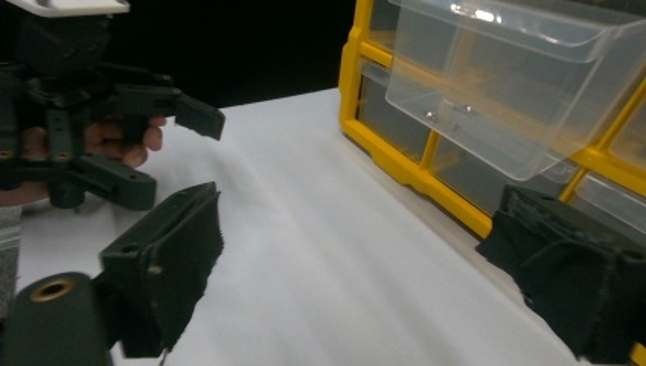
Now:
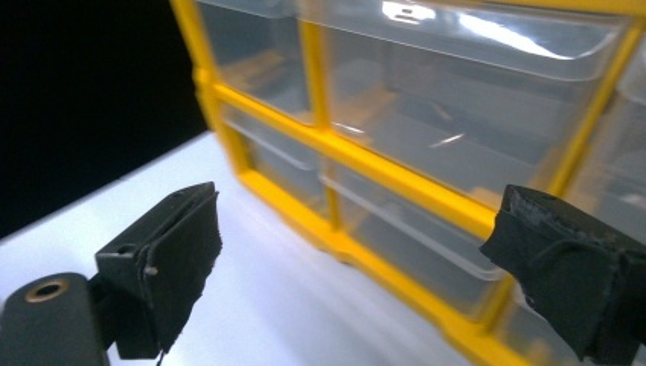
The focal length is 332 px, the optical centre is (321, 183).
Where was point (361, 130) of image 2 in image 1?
[484, 84]
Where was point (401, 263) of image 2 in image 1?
[473, 195]
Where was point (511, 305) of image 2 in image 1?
hidden
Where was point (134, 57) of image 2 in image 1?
[275, 17]
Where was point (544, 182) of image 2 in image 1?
[613, 115]
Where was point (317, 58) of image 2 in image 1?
hidden
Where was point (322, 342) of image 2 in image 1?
[398, 236]
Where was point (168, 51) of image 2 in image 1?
[299, 21]
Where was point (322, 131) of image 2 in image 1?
hidden
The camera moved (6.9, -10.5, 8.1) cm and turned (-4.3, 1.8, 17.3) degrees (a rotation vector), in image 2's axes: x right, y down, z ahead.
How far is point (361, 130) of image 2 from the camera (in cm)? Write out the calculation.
Match in image 1: (484, 84)
Lens distortion: small
Without the rotation = (484, 84) rotated by (4.3, -1.8, -17.3) degrees = (435, 14)
Disparity in y = 14 − 130 = -116 px
Pixels from centre = 14 − 183 = -169 px
Depth = (focal length × move down − pixels from centre × move ahead) ÷ disparity = (332 × (-10.5) − (-169) × 8.1) ÷ (-116) = (-3486 − (-1368.9)) ÷ (-116) = -2117.1 ÷ (-116) = 18.3 cm
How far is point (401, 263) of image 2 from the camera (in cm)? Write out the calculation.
Match in image 1: (473, 195)
Lens distortion: small
Without the rotation = (473, 195) rotated by (4.3, -1.8, -17.3) degrees = (454, 127)
Disparity in y = 127 − 263 = -136 px
Pixels from centre = 127 − 183 = -56 px
Depth = (focal length × move down − pixels from centre × move ahead) ÷ disparity = (332 × (-10.5) − (-56) × 8.1) ÷ (-136) = (-3486 − (-453.6)) ÷ (-136) = -3032.4 ÷ (-136) = 22.3 cm
